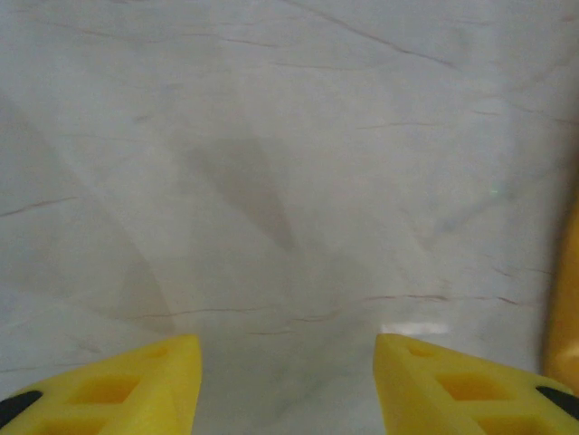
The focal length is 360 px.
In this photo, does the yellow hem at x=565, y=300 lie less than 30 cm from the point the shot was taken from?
yes

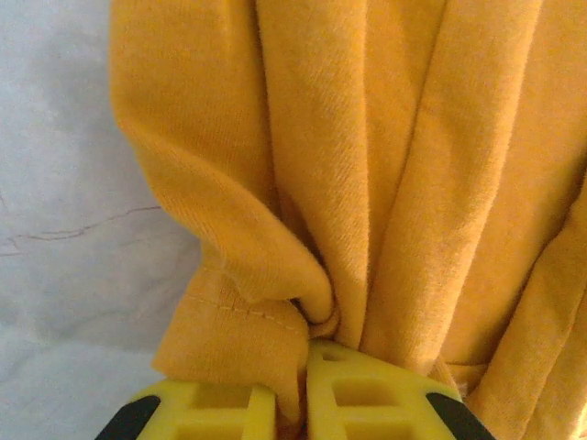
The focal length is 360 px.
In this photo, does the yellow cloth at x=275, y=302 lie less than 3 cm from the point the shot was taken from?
no

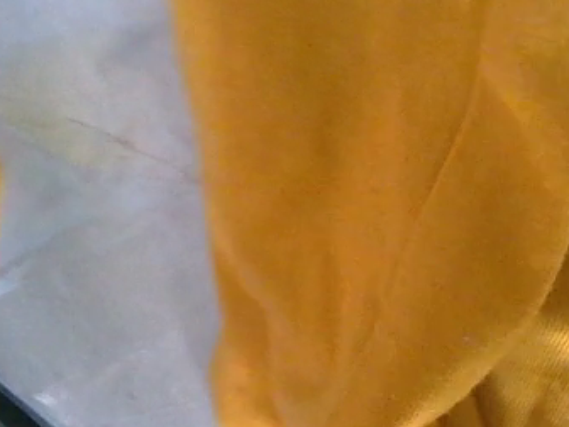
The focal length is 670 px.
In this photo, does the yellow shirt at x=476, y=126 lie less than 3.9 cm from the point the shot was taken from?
no

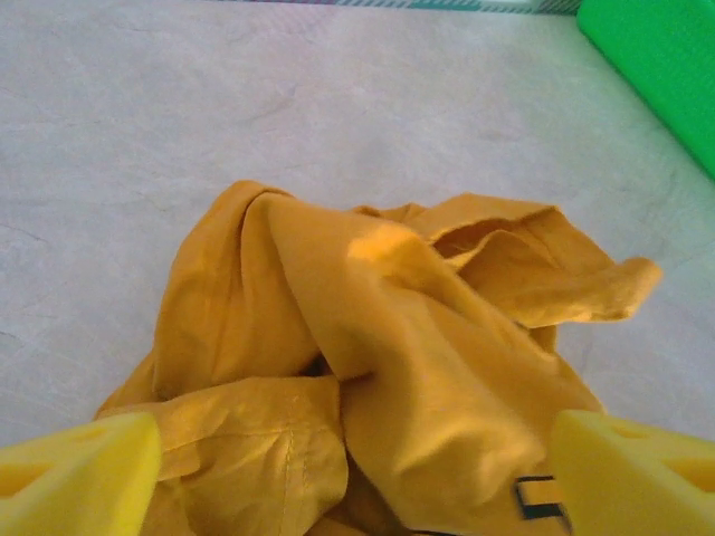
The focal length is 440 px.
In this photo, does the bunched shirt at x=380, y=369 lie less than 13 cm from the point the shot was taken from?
no

